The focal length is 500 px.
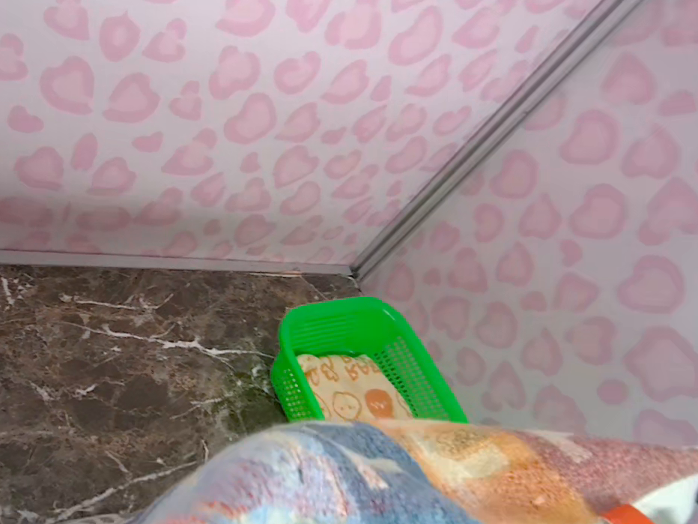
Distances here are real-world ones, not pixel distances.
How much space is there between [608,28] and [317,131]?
15.78 inches

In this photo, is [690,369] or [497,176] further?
[497,176]

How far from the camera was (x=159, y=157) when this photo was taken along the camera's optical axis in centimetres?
60.9

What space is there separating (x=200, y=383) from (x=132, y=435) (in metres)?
0.121

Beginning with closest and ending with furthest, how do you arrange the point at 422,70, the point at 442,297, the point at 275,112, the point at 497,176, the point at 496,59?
the point at 275,112
the point at 422,70
the point at 496,59
the point at 497,176
the point at 442,297

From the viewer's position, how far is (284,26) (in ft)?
1.860

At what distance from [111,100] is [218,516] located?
53.4 cm

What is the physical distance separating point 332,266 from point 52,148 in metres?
0.583

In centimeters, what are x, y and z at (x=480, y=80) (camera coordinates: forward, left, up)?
(80.1, -17.4, 24.0)

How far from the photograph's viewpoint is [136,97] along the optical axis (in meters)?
0.532

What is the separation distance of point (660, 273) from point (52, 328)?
2.514ft

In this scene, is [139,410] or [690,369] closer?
[139,410]

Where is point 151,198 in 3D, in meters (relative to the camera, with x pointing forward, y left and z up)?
(0.654, 0.270, 0.083)

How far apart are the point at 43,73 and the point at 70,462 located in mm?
383

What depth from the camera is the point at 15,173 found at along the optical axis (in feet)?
1.697

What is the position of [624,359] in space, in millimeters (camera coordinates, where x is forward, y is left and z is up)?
(777, -347, -123)

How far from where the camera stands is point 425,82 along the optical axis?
745 mm

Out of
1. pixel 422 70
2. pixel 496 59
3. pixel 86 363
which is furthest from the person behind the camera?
pixel 496 59

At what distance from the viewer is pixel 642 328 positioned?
767 millimetres

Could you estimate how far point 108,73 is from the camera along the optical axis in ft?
1.624

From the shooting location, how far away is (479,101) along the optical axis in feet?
2.751

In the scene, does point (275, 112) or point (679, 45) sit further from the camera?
point (679, 45)

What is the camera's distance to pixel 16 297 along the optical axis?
54.5 cm
